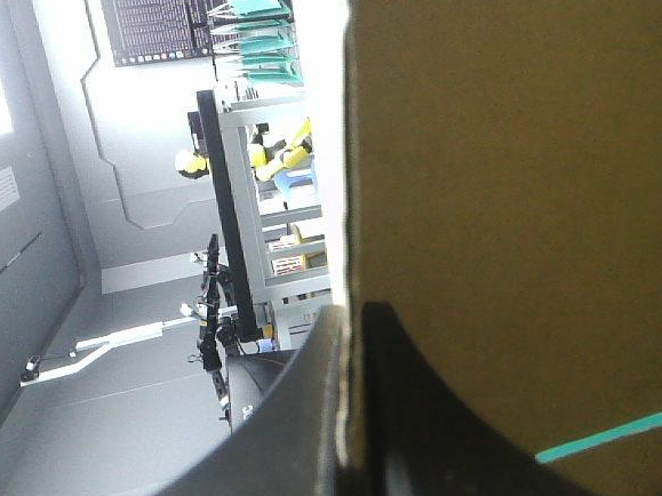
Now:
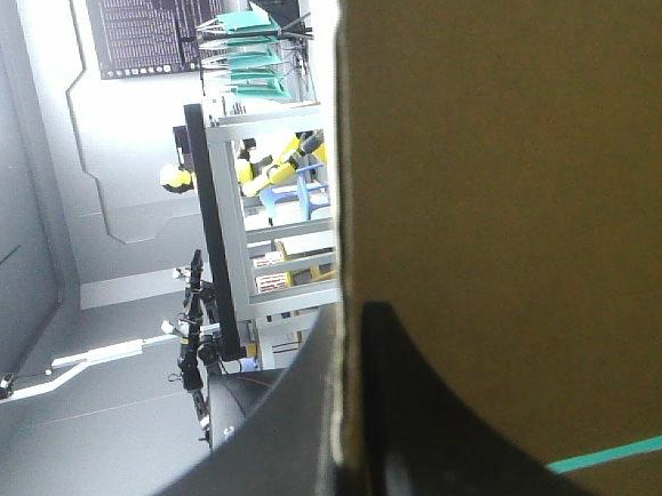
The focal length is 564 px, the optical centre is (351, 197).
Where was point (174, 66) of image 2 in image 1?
[186, 52]
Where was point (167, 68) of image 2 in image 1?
[179, 53]
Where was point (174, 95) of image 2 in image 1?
[186, 80]
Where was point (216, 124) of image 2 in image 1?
[229, 109]
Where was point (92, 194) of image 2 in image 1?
[109, 181]
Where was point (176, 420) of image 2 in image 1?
[196, 400]
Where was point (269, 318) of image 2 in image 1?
[285, 300]
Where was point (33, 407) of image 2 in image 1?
[59, 388]
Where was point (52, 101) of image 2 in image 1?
[67, 89]
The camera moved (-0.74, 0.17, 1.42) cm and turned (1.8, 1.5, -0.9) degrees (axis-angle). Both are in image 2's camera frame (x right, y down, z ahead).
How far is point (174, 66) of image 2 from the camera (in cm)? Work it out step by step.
Match in image 1: (186, 52)
Lens distortion: small
With the camera's turn undone = (186, 52) rotated by (-1.8, -1.5, 0.9) degrees = (173, 67)
Disparity in x = 173 − 174 = -1 px, too small to triangulate
Depth ≈ 495.4 cm
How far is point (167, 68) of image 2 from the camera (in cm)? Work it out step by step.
Match in image 1: (179, 53)
Lens distortion: small
With the camera's turn undone = (179, 53) rotated by (-1.8, -1.5, 0.9) degrees = (166, 68)
Disparity in x = 166 − 167 = -1 px, too small to triangulate
Depth ≈ 493.2 cm
